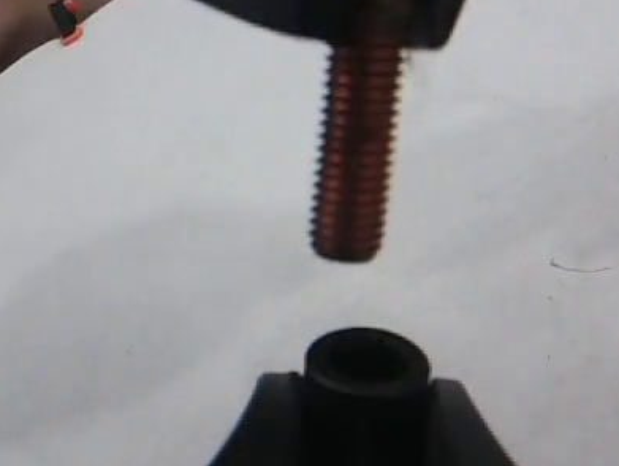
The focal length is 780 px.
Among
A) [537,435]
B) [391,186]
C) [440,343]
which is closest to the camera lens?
[537,435]

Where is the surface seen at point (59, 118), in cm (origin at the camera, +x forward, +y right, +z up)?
(53.4, -16.7, 7.7)

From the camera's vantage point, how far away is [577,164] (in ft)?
0.964

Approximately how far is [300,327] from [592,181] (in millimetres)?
126

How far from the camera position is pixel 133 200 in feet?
1.400

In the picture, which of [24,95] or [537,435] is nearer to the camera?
[537,435]

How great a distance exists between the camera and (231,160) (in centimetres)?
40.6

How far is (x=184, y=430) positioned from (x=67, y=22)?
1.305ft

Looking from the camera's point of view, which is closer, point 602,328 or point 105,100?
point 602,328

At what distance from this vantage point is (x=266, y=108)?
422 mm

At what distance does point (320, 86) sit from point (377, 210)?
1.065ft

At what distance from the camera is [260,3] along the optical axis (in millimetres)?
82

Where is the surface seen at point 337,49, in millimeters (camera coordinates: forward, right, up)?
(87, 3, 21)

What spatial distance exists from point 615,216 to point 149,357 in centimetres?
20.1

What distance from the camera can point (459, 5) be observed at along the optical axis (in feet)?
0.294

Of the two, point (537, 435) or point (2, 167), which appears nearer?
point (537, 435)

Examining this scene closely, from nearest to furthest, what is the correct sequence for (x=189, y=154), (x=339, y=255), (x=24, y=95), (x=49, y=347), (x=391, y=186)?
(x=339, y=255) → (x=391, y=186) → (x=49, y=347) → (x=189, y=154) → (x=24, y=95)

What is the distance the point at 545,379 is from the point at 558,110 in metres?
0.124

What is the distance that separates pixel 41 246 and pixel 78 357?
0.100 metres

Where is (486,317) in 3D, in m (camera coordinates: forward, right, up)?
(0.271, 0.063, -0.030)

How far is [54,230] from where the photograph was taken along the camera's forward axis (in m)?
0.446

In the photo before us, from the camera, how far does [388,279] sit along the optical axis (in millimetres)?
304

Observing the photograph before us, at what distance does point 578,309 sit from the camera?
255 mm
